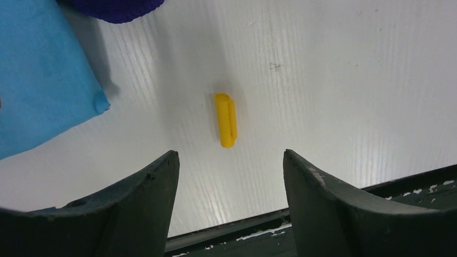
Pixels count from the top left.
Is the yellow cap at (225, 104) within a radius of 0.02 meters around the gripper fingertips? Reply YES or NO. NO.
